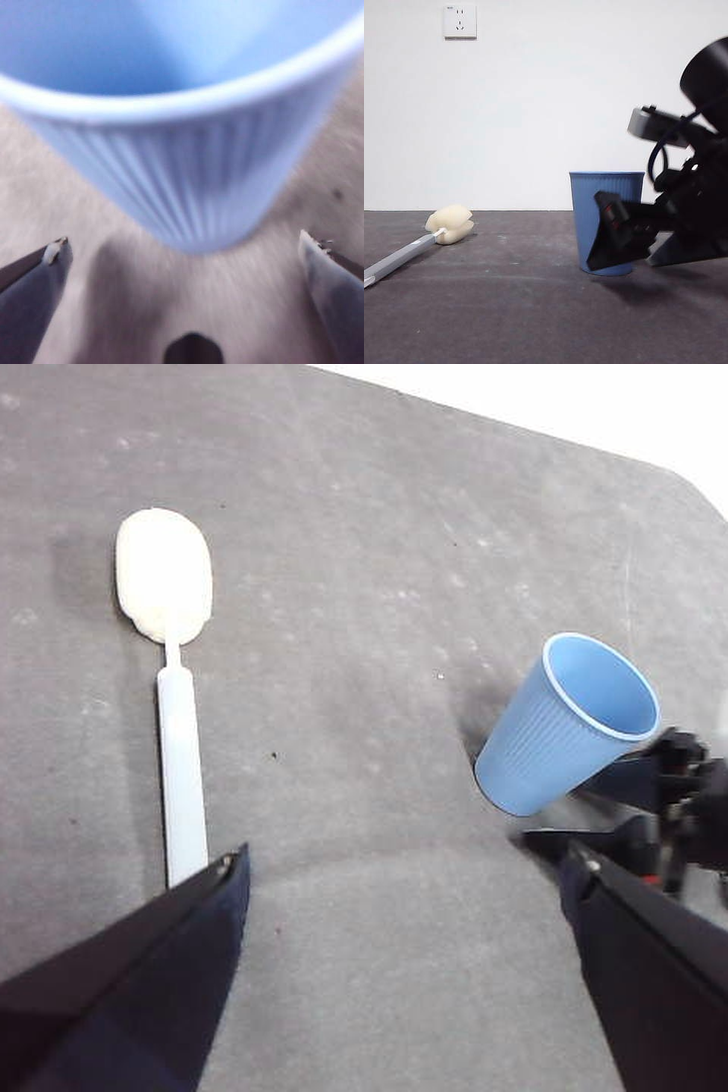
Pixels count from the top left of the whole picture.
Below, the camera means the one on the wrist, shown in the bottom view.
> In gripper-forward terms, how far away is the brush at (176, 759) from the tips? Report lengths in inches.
8.4 inches.
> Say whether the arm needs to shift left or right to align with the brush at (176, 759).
Left.
